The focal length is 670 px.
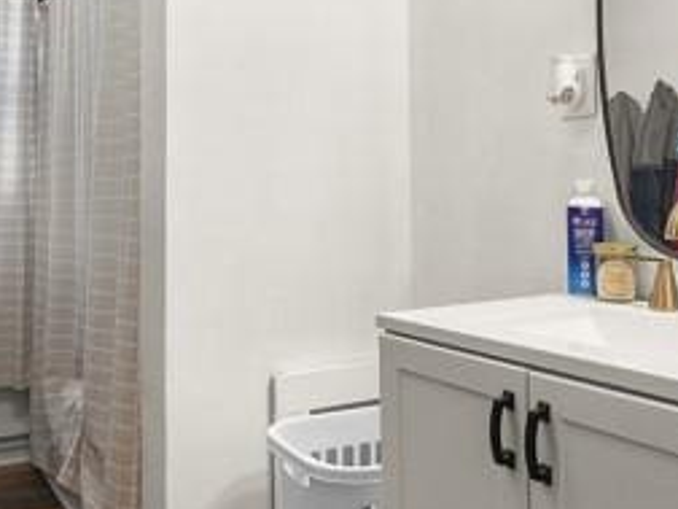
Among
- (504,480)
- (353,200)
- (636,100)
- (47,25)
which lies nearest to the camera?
(504,480)

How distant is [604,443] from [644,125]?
2.27ft

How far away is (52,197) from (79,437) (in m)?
0.92

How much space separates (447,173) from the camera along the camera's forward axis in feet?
5.47

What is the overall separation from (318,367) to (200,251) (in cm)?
41

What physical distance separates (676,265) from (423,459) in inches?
23.4

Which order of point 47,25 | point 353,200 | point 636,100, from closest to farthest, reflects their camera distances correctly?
point 636,100 → point 353,200 → point 47,25

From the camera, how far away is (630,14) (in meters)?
1.29

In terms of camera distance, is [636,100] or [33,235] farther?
[33,235]

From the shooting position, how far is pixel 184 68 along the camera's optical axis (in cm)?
140

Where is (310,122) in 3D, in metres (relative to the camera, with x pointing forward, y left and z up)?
(1.61, 0.08, 0.33)

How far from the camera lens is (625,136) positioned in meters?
1.32

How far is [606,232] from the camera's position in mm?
1366

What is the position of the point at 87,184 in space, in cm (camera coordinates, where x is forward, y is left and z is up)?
(213, 86, 24)

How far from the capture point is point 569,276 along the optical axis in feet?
4.52

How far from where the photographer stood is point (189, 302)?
1454mm

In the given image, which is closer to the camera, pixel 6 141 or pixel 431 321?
pixel 431 321

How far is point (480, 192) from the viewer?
5.24 feet

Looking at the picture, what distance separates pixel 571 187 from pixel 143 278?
3.07ft

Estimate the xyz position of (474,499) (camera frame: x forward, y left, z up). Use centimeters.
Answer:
(97, -17, -32)

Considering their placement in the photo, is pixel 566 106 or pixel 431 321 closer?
pixel 431 321

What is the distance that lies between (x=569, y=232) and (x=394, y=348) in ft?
1.58

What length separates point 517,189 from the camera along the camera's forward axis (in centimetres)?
152
